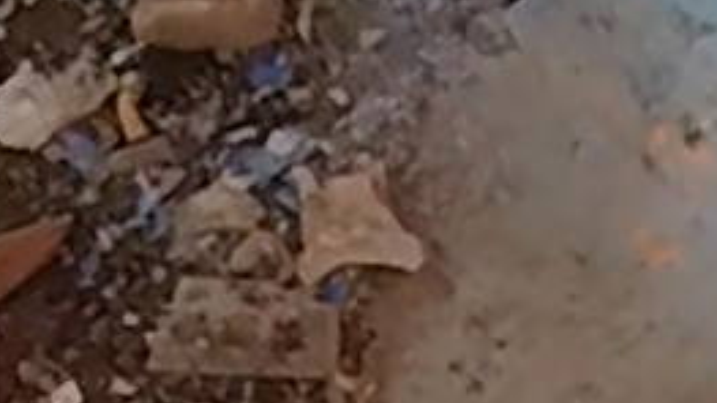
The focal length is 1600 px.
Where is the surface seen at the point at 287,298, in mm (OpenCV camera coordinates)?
(-26, 36, 593)

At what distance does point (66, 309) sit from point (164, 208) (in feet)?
0.169

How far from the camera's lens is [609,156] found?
0.622 m

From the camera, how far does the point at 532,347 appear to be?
603mm

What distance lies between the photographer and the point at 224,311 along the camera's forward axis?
23.26 inches

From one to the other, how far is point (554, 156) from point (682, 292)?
7.2 centimetres

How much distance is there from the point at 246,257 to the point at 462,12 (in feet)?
0.441

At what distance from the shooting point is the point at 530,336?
605 mm

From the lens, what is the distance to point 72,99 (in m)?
0.612

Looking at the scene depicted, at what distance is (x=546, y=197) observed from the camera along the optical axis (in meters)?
0.617

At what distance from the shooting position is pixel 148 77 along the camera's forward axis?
61.3 cm

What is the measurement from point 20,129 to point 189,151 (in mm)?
63

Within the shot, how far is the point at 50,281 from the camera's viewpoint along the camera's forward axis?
0.596 meters

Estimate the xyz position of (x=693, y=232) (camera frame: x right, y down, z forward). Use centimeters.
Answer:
(12.9, 1.2, 61.2)

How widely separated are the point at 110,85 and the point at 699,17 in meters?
0.236

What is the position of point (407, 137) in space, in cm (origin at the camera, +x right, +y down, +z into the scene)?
(1.9, -2.5, 62.0)

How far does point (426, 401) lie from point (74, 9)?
205 mm

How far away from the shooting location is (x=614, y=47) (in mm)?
643
